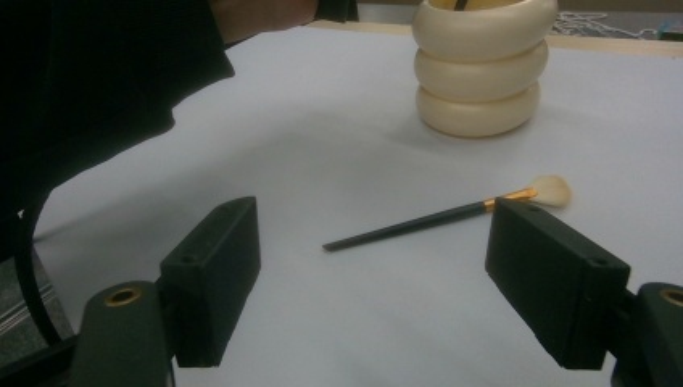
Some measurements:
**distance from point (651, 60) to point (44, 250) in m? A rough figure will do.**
0.58 m

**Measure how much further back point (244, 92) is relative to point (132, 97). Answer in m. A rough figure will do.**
0.24 m

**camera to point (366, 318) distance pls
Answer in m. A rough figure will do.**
0.19 m

